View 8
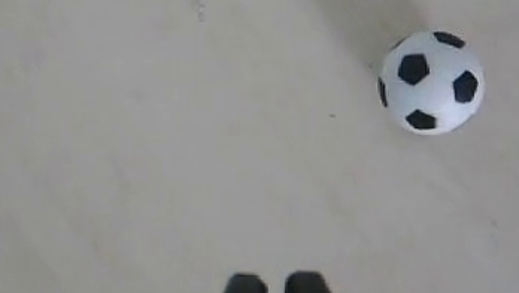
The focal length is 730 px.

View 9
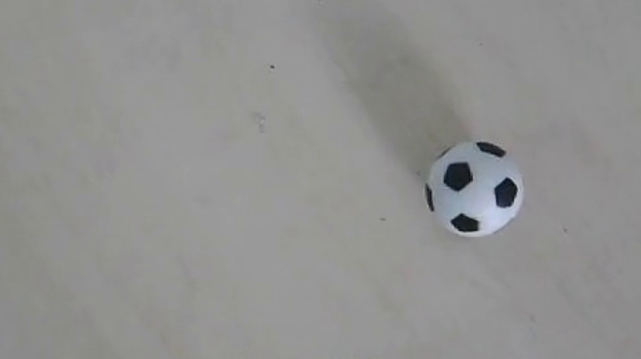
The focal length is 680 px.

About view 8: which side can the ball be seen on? right
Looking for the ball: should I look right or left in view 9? right
